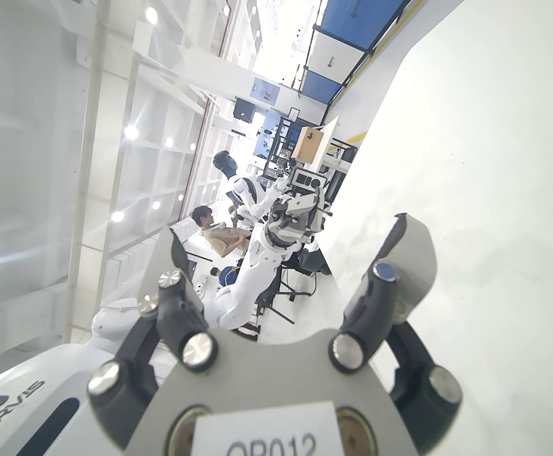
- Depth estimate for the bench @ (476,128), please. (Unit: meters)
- ~0.231 m
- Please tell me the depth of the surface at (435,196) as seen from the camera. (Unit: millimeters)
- ~255 mm
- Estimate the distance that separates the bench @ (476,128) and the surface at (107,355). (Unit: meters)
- ~0.645 m
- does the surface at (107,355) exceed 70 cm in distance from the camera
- No
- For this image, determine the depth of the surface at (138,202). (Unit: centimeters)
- ~412.5 cm
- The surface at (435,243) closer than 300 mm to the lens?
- Yes
